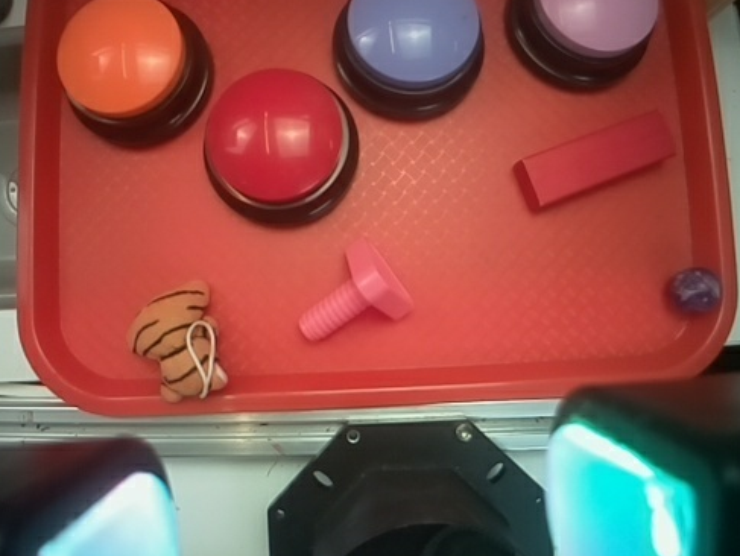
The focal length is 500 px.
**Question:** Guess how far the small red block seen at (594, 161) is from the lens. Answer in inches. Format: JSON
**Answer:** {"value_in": 11.1}

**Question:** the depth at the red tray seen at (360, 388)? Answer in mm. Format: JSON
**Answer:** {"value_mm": 278}

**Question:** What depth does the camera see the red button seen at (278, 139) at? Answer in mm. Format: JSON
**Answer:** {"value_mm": 259}

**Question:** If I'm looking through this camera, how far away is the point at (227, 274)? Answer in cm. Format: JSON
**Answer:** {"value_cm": 28.9}

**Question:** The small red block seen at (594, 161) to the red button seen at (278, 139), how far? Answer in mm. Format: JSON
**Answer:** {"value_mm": 176}

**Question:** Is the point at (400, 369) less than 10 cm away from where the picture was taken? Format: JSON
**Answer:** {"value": false}

